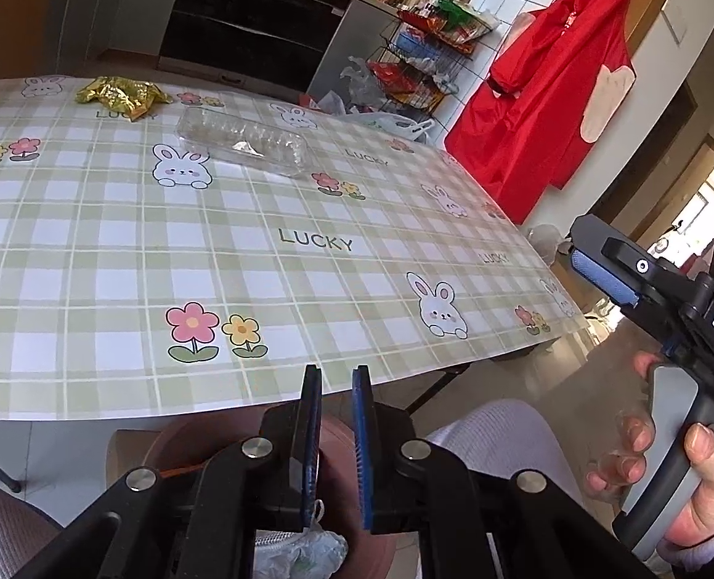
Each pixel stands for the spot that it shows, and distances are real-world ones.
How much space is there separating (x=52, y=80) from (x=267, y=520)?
2.258 feet

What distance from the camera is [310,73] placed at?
6.397ft

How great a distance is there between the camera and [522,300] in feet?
1.867

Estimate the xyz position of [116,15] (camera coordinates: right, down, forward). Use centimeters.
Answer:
(-125.5, -145.7, 130.7)

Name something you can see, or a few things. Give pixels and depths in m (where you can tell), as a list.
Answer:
- brown trash bin [374, 564]: 0.309 m
- table [90, 251]: 0.262 m
- red garment [552, 96]: 0.816 m
- clear plastic tray [242, 146]
- crumpled gold foil wrapper [122, 93]: 0.406 m

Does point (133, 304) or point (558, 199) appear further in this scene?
point (558, 199)

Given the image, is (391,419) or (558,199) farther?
(558,199)

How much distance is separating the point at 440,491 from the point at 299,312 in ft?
0.908

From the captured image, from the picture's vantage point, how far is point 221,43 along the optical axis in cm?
167.0

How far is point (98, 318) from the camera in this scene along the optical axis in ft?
0.759

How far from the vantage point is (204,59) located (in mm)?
1711

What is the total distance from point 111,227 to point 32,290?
10.1cm

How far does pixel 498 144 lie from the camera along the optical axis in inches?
40.96

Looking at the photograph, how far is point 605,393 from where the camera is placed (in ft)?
5.234

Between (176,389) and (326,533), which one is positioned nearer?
(176,389)

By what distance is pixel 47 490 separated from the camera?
42.5cm

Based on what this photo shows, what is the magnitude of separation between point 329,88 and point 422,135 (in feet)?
2.721

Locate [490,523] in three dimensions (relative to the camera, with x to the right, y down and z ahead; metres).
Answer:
(0.029, 0.049, 0.065)
